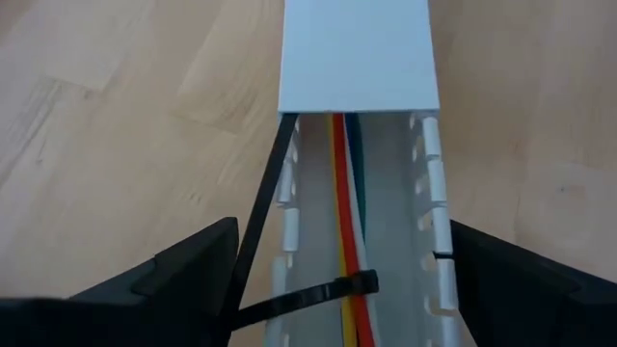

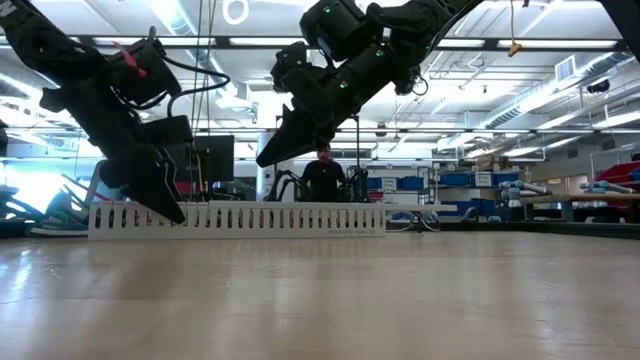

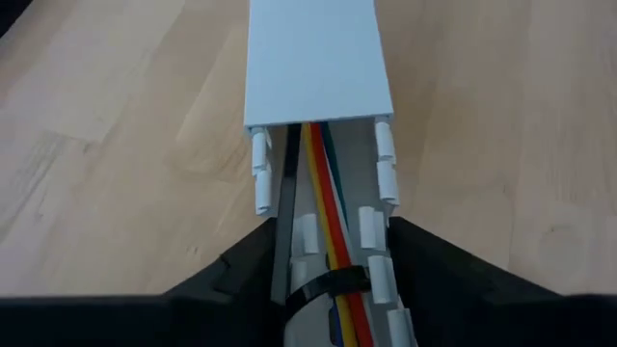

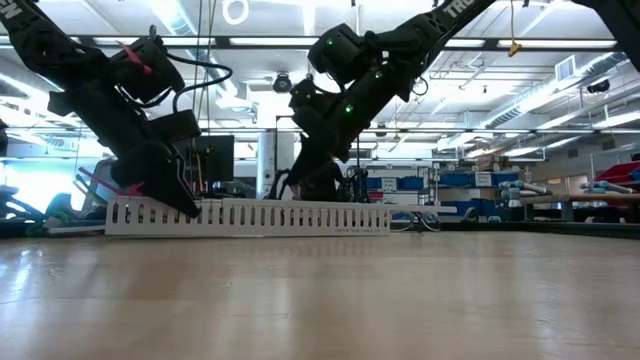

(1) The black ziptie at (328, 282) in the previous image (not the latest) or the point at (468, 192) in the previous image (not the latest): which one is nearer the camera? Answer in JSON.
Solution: {"answer": "black ziptie at (328, 282) in the previous image (not the latest)"}
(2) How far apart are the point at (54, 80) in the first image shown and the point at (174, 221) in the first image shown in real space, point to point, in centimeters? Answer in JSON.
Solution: {"answer_cm": 10.8}
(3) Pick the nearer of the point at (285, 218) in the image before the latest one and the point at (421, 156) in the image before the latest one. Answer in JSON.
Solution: {"answer": "point at (285, 218) in the image before the latest one"}
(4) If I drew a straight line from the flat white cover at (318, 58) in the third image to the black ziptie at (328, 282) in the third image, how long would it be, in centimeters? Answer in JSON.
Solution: {"answer_cm": 6.9}
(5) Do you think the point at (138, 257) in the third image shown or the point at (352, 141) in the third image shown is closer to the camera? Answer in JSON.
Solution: {"answer": "point at (352, 141) in the third image shown"}
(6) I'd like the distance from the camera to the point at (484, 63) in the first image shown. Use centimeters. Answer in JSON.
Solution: {"answer_cm": 15.1}
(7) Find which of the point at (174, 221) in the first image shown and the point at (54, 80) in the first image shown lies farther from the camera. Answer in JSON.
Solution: {"answer": "point at (54, 80) in the first image shown"}
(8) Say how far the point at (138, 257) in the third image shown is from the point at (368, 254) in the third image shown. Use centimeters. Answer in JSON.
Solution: {"answer_cm": 10.9}
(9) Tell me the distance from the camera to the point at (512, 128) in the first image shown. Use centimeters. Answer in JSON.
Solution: {"answer_cm": 13.9}
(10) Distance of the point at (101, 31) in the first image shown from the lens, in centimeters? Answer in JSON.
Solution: {"answer_cm": 17.4}
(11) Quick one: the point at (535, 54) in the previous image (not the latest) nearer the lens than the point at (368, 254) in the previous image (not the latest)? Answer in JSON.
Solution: {"answer": false}
